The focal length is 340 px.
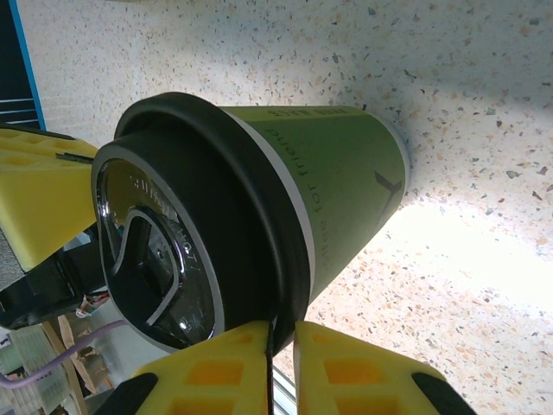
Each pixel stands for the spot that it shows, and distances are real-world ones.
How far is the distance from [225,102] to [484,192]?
17.1cm

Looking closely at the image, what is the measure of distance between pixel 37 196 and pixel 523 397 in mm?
223

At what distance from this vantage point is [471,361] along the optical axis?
0.173 metres

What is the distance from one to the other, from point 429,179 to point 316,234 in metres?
0.093

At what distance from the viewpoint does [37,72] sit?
1.615 ft

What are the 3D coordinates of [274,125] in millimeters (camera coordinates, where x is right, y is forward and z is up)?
(-1, 99, 25)

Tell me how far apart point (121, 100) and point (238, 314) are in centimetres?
33.0

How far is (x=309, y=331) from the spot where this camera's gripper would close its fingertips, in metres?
0.015

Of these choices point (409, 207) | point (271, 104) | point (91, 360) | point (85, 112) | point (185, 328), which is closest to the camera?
point (185, 328)

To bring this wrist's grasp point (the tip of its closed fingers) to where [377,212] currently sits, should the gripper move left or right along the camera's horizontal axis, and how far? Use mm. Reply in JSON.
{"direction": "right", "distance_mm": 36}

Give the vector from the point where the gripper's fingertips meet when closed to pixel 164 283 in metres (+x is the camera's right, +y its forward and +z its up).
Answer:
(-0.040, 0.023, 0.010)

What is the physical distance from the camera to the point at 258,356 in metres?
0.069

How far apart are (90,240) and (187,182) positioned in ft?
1.771

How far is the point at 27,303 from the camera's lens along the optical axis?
1.184 ft

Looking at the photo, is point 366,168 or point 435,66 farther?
point 435,66

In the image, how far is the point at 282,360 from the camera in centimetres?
29.1

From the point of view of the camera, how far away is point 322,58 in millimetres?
176

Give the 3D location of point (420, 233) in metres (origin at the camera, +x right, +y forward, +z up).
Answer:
(0.072, 0.170, -0.012)

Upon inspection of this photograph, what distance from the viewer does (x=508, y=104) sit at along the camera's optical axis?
12.9cm

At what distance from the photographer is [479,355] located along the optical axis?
169 millimetres

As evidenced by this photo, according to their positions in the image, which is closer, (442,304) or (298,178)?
(298,178)

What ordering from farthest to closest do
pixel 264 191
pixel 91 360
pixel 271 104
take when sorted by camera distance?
pixel 91 360
pixel 271 104
pixel 264 191

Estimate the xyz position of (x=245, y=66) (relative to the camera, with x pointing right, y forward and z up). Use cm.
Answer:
(-2.0, 21.4, 9.2)

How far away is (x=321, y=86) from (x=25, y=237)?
149 mm

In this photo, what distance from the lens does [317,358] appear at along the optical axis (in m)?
0.068

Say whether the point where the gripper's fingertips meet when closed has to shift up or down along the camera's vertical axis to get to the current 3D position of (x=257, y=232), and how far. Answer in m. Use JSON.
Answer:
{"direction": "up", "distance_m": 0.029}

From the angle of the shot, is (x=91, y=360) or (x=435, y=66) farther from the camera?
(x=91, y=360)
